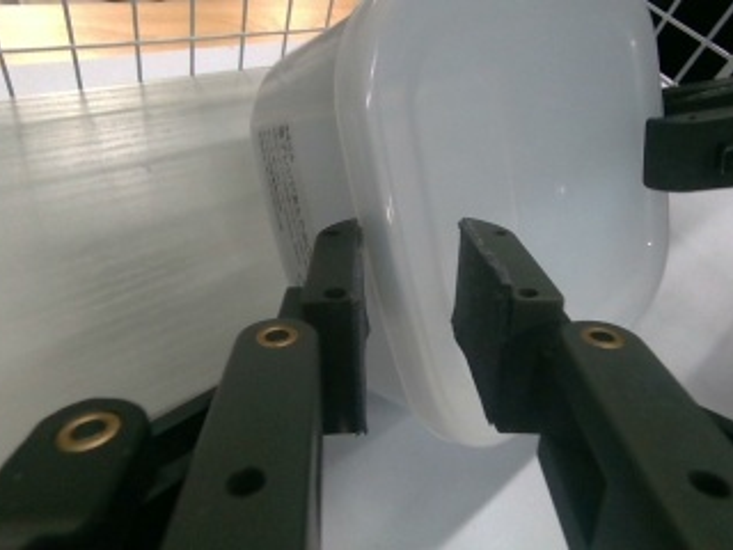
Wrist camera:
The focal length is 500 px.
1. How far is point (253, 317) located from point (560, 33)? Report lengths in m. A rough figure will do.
Taking depth into account, point (253, 317) and point (560, 33) are 0.13 m apart.
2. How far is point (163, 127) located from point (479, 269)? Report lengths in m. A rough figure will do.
Taking depth into account, point (163, 127) and point (479, 269) are 0.18 m apart.
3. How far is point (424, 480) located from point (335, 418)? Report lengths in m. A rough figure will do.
Taking depth into account, point (424, 480) and point (335, 418) are 0.10 m apart.
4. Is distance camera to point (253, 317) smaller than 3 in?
no
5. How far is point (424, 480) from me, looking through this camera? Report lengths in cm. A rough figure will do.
The camera is separated from point (424, 480) by 16 cm.
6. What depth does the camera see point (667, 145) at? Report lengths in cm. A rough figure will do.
Looking through the camera, point (667, 145) is about 15 cm away.
